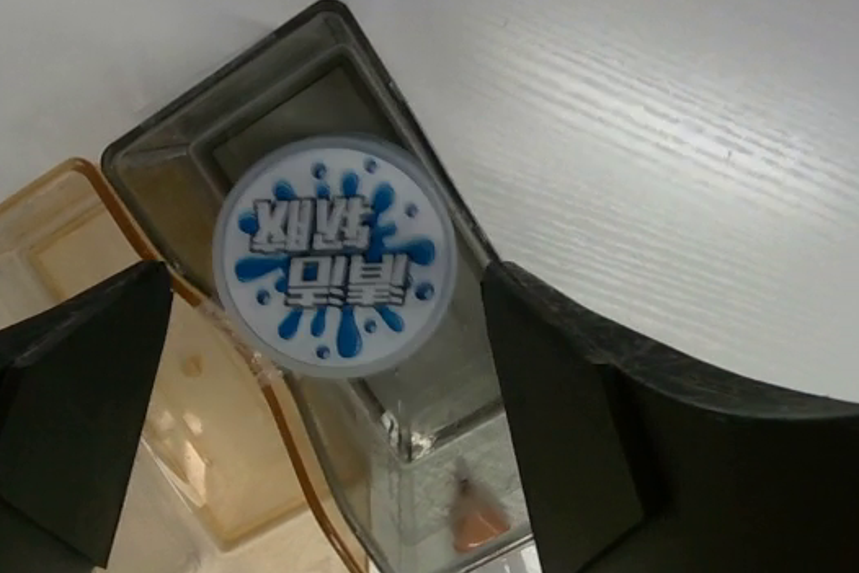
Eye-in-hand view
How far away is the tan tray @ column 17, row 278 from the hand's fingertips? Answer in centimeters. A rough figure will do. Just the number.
15
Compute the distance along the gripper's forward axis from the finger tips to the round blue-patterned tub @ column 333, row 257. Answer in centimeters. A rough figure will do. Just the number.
1
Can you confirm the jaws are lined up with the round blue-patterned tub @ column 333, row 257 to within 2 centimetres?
Yes
